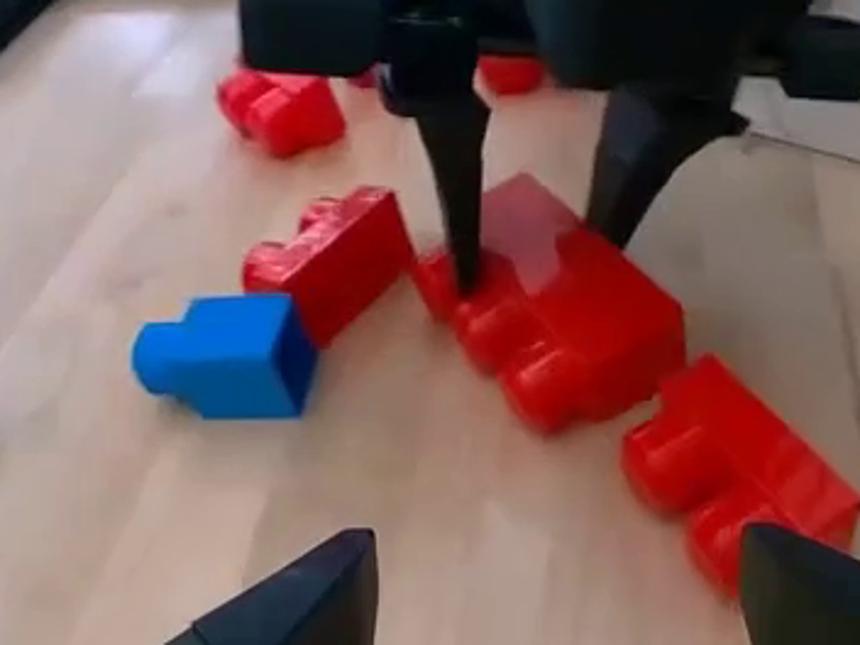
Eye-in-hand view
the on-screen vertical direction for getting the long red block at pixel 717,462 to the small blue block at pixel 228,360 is up
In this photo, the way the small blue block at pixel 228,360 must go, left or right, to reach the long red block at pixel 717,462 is right.
